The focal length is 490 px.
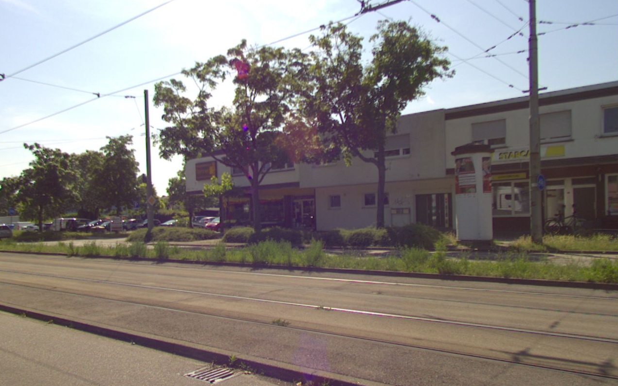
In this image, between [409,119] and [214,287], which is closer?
[214,287]

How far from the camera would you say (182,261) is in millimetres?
15465

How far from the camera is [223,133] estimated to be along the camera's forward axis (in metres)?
26.7

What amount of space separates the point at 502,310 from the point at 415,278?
371 centimetres

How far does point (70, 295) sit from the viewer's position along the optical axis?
977 centimetres

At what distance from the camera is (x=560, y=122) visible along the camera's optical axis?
2575cm

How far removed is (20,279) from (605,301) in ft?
43.9

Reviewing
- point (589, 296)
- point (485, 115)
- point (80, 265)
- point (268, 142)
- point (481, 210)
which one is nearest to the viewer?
point (589, 296)

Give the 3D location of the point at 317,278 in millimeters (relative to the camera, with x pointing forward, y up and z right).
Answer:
(11668, -2011, 170)

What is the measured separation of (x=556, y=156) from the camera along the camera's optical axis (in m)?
25.7

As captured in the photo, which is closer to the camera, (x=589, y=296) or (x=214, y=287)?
(x=589, y=296)

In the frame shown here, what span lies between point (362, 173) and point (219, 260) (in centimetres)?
1818

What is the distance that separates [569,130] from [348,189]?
13411 mm

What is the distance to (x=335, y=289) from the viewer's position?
981cm

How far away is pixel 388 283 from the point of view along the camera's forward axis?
421 inches

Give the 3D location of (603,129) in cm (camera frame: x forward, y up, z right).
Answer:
(2487, 286, 1366)

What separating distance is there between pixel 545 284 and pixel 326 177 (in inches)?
929

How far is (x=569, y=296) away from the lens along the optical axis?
28.0ft

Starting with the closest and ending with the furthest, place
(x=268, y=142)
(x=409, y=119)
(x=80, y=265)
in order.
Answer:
(x=80, y=265)
(x=268, y=142)
(x=409, y=119)

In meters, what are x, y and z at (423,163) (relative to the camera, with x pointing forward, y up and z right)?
(29.30, 1.65, 6.48)

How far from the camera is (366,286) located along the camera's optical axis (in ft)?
33.4

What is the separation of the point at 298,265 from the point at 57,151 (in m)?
40.9

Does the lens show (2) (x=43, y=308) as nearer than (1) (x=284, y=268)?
Yes
